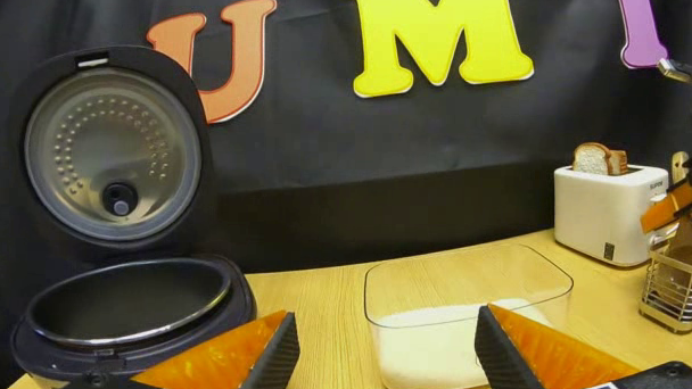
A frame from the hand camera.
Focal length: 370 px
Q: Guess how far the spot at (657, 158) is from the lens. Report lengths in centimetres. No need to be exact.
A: 52cm from the camera.
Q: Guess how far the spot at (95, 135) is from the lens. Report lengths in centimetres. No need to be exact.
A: 29cm from the camera.
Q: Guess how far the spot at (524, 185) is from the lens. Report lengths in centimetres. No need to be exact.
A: 61cm from the camera.
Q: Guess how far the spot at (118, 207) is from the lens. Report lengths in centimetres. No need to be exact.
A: 31cm from the camera.
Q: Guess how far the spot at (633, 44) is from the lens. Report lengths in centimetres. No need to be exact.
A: 47cm from the camera.
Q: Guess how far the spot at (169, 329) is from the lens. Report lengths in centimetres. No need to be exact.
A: 19cm from the camera.
